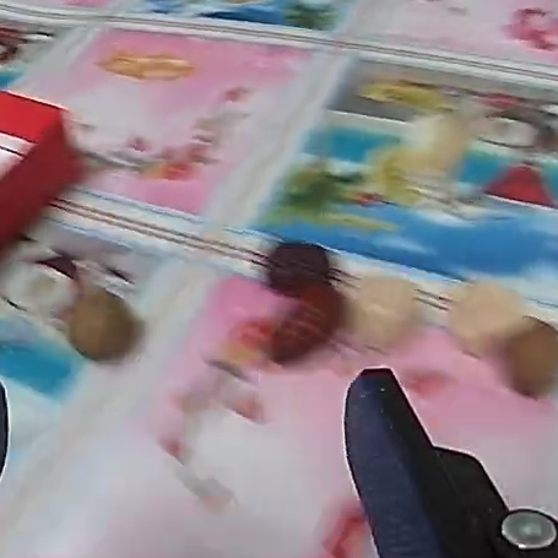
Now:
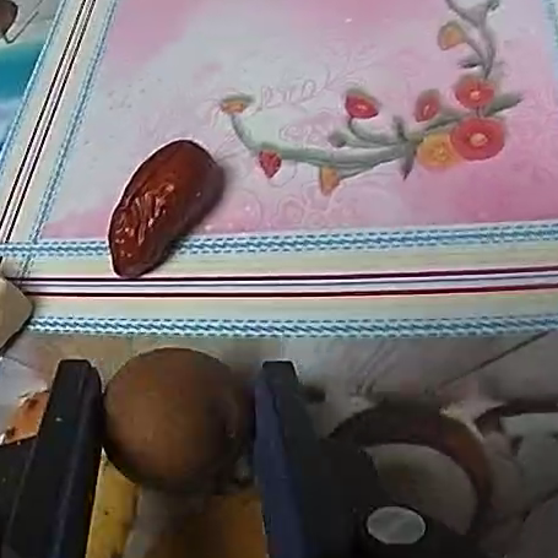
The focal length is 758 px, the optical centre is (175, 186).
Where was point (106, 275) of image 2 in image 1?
out of view
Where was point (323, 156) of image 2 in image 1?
out of view
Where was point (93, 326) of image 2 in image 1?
out of view
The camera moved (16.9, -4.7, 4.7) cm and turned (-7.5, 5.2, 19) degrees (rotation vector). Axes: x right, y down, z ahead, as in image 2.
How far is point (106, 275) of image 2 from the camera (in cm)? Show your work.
Match in image 1: out of view, so can't triangulate
Estimated depth ≈ 16.7 cm
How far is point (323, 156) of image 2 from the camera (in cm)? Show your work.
Match in image 1: out of view, so can't triangulate
Estimated depth ≈ 16.7 cm
